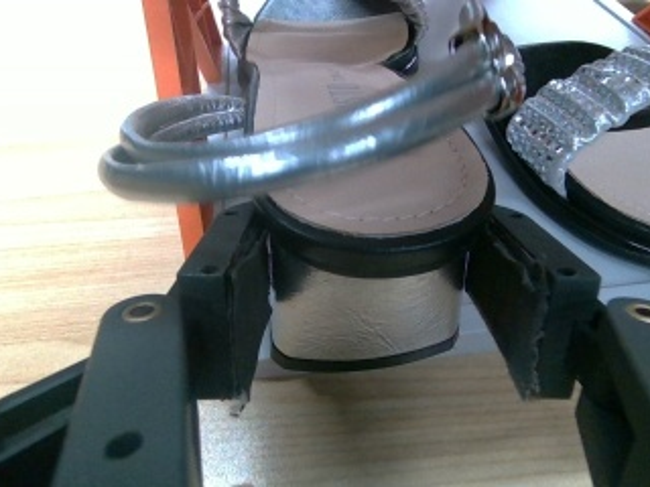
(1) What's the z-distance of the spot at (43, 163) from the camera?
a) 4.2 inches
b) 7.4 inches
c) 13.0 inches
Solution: b
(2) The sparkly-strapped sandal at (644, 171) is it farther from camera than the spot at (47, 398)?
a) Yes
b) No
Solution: a
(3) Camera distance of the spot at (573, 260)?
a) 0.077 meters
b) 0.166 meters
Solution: a
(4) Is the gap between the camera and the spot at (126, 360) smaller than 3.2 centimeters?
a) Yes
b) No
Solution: b
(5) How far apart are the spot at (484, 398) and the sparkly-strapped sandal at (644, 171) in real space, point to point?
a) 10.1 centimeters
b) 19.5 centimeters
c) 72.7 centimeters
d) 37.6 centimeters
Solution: a
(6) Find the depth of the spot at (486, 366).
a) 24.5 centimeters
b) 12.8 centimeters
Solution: b
